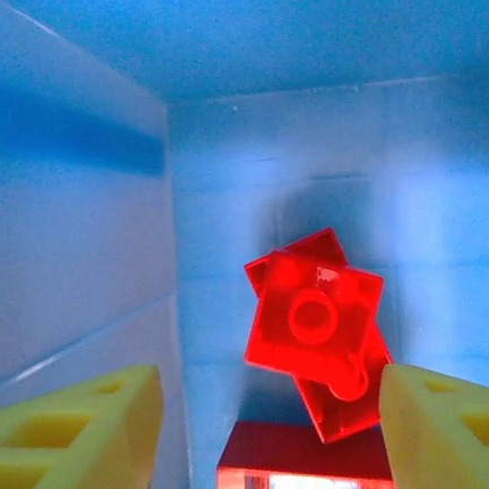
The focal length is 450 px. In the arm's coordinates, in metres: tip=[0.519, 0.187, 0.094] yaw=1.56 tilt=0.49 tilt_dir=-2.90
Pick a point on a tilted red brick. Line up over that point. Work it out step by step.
Tilted red brick: at (314, 324)
Spot straight below the gripper: (288, 334)
Gap right in the picture ≈ 0.008 m
Gap up in the picture ≈ 0.003 m
Picture right, in the arm's axes = (cos(yaw), sin(yaw)) = (cos(1.56), sin(1.56)) = (0.011, 1.000)
Picture up, in the arm's axes = (-sin(yaw), cos(yaw)) = (-1.000, 0.011)
Move = gap right × picture right + gap up × picture up = 0.008 × (0.011, 1.000) + 0.003 × (-1.000, 0.011) = (-0.003, 0.008) m
Target = tip + move = (0.519, 0.187) + (-0.003, 0.008) = (0.516, 0.195) m
Distance to move = √((-0.003)² + 0.008²) = 0.009 m
Lined up before the move (within 0.02 m)? 0.009 < 0.02, so yes
